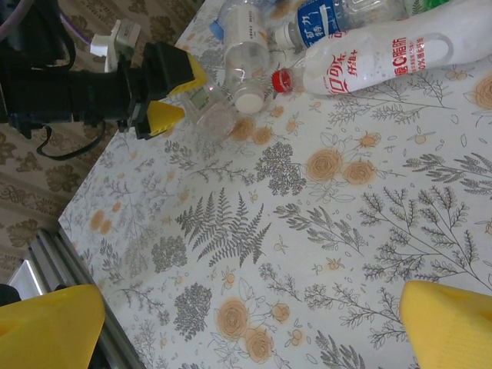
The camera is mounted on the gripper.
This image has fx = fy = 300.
Please report the offset of the white label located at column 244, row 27 from the fingertips as a signed x, y, z triple in inches along the camera axes x forward, y left, z up.
Answer:
(13.3, 0.2, 10.3)
